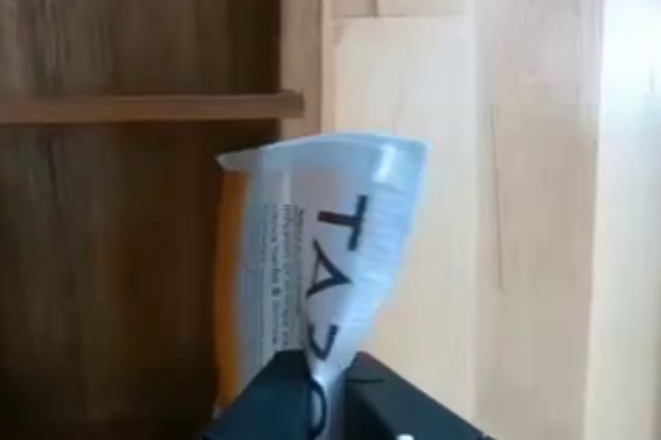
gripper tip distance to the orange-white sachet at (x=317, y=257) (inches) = 0.9
